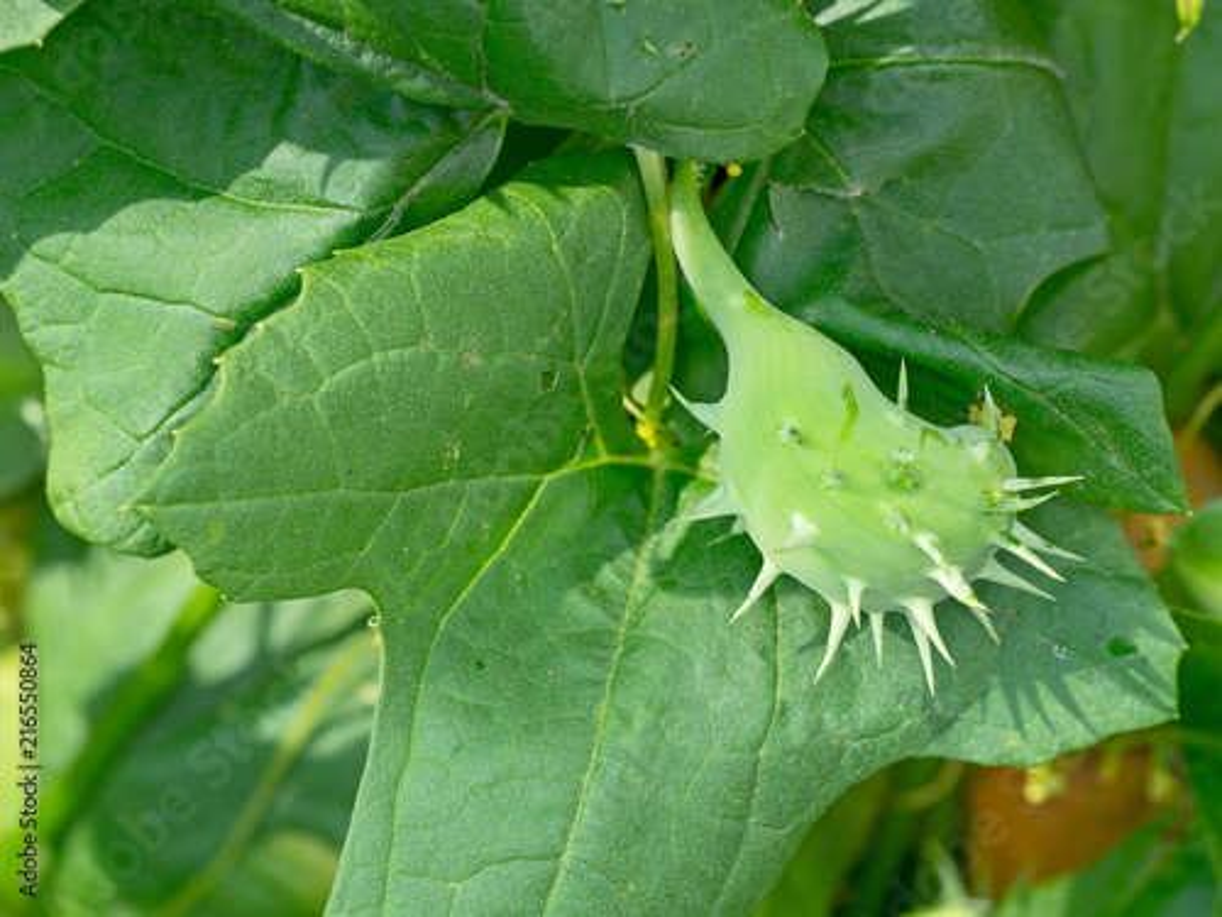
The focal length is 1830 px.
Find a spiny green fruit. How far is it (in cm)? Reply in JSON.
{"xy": [849, 468], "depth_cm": 19.8}
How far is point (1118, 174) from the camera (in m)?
0.265
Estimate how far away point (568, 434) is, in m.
0.218
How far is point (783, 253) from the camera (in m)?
0.220
